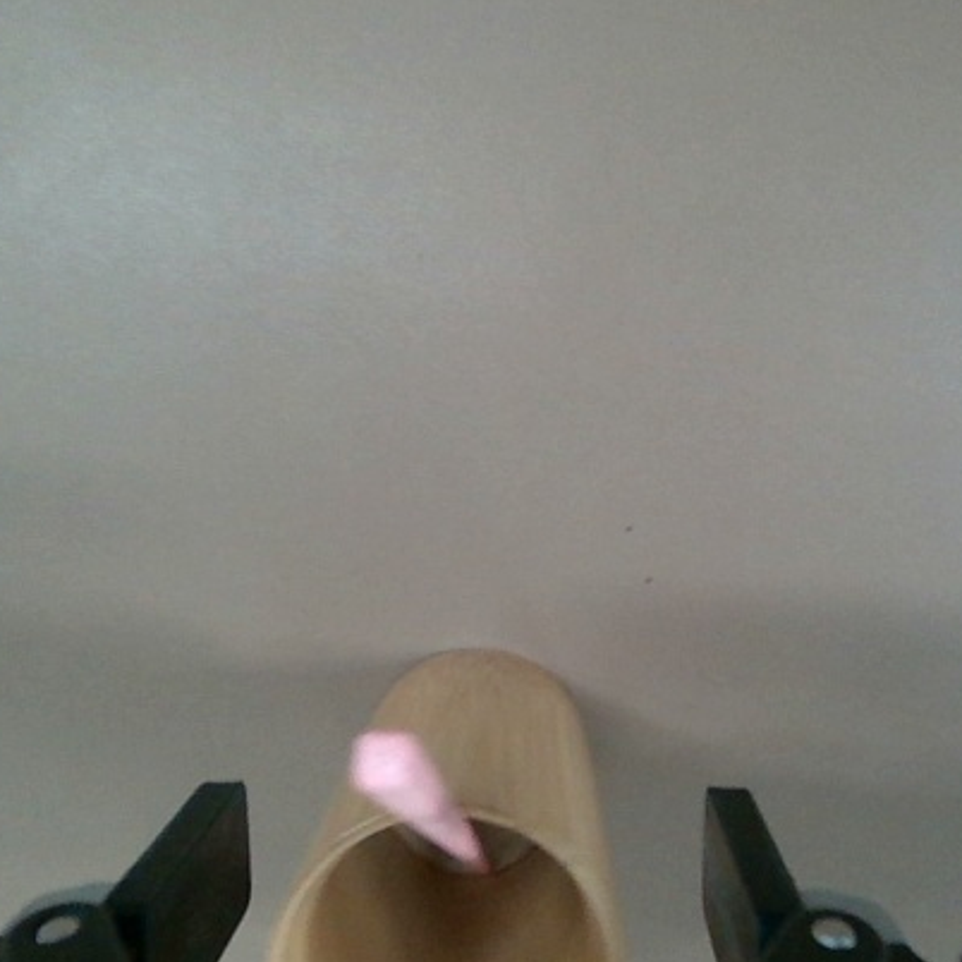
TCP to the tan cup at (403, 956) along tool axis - 9 cm.
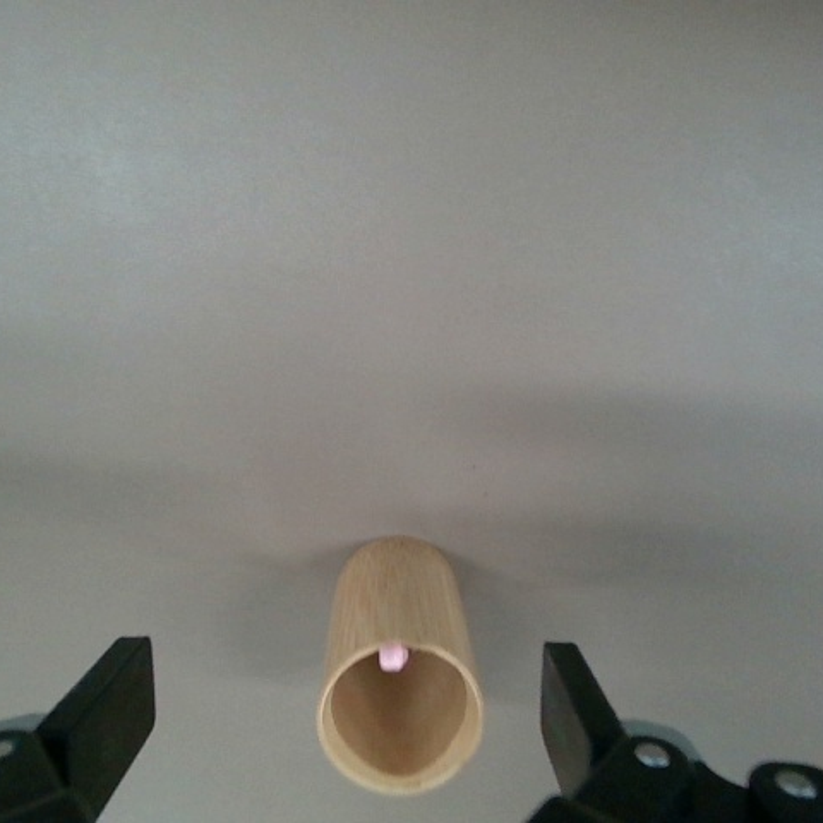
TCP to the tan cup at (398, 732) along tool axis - 18 cm.
